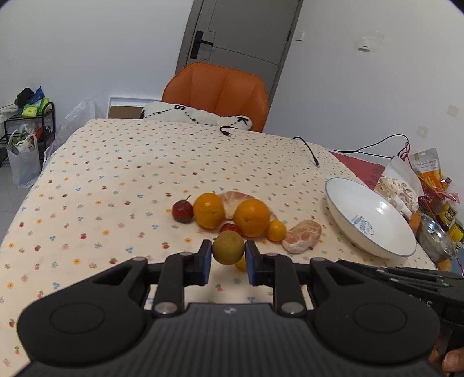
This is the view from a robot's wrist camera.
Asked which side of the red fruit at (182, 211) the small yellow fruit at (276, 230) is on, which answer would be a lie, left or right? Left
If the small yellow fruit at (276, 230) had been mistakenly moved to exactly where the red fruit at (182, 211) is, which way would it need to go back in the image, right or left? Right
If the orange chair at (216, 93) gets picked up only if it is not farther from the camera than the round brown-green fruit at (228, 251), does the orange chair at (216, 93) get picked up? No
